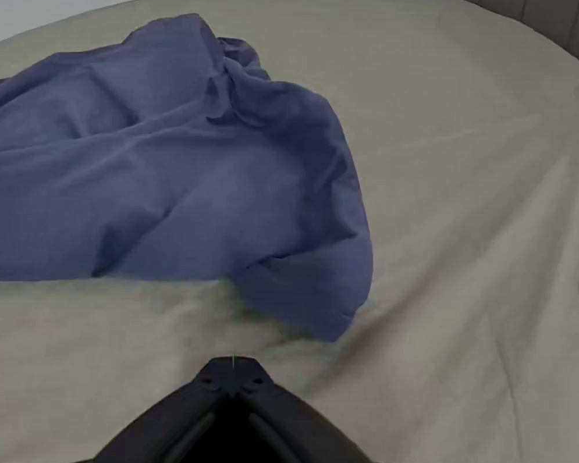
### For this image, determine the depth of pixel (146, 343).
The camera is 155 millimeters from pixel (146, 343).

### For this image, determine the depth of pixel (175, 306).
The camera is 169 millimeters from pixel (175, 306).

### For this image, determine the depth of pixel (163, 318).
The camera is 164 millimeters from pixel (163, 318).

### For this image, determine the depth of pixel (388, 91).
The camera is 317 millimeters from pixel (388, 91).

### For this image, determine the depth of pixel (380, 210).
The camera is 219 millimeters from pixel (380, 210).

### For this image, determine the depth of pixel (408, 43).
The camera is 413 millimeters from pixel (408, 43).

